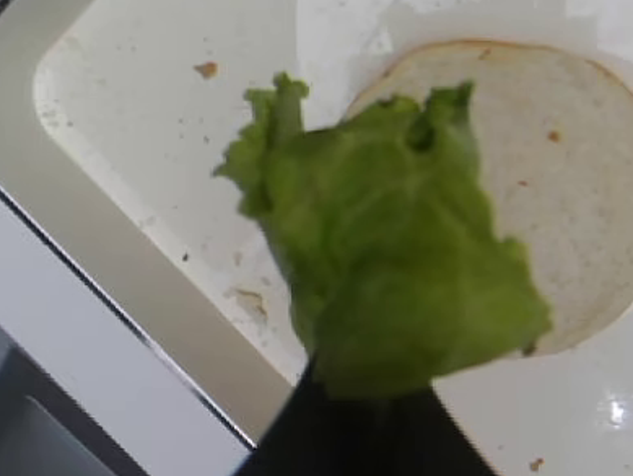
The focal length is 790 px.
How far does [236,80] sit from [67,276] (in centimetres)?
9.4

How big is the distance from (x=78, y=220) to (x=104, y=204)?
0.012 metres

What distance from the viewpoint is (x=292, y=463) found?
3.40 inches

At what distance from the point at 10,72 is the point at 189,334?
0.311 feet

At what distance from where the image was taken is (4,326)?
11.44 inches

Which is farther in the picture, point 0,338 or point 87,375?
point 0,338

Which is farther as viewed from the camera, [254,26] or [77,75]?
[77,75]

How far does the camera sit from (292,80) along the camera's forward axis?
0.745 feet

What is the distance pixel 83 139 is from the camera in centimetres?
25.4

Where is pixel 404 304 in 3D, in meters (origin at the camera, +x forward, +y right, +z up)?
(0.091, 0.010, -0.008)

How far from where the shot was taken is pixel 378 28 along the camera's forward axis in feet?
0.714

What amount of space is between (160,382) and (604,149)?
168 mm

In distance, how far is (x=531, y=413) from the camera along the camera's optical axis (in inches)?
9.81

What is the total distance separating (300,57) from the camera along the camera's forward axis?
0.742ft

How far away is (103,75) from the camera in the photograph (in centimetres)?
24.4

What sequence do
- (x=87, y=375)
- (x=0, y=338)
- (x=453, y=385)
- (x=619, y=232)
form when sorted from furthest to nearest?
(x=0, y=338), (x=87, y=375), (x=453, y=385), (x=619, y=232)

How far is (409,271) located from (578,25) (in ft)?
0.462

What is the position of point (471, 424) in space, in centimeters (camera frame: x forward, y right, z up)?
(25.6, 5.0, -6.0)

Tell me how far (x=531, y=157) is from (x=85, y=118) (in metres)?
0.137

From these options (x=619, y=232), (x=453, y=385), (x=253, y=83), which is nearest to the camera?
(x=619, y=232)

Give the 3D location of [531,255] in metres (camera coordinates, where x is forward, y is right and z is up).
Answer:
(0.218, 0.060, -0.005)

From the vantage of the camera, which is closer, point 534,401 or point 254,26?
point 254,26

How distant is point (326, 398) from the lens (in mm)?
100
